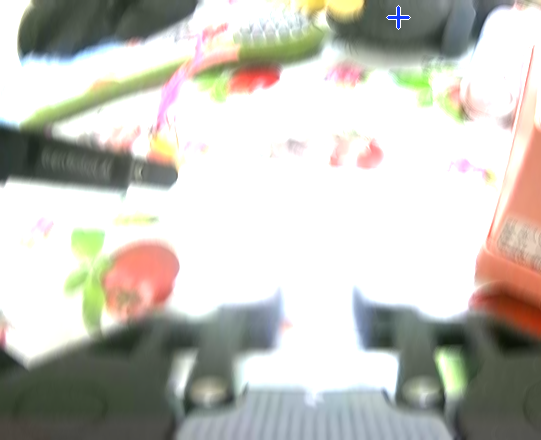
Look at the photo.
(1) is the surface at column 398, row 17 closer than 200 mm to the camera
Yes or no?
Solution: No.
